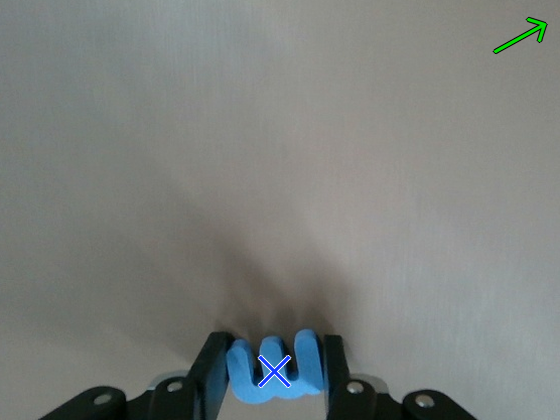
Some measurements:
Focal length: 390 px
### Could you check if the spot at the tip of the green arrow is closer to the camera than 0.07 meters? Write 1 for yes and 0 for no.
0

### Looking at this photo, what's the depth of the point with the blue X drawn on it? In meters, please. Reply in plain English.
From where the picture was taken, the point with the blue X drawn on it is about 0.146 meters away.

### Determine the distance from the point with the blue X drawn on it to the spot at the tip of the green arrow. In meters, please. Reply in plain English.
In the real scene, the point with the blue X drawn on it and the spot at the tip of the green arrow are separated by 0.167 meters, point to point.

